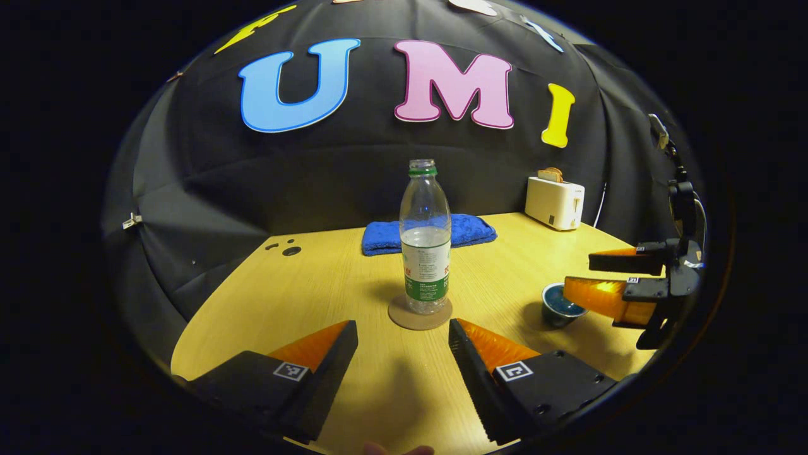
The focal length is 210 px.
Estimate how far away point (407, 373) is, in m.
0.180
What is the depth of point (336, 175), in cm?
47.8
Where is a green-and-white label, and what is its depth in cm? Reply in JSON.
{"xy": [425, 260], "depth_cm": 22.6}
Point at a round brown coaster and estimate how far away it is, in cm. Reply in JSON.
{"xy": [413, 321], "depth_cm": 26.2}
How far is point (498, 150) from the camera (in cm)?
53.5
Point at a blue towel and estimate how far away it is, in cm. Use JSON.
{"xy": [472, 232], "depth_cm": 49.1}
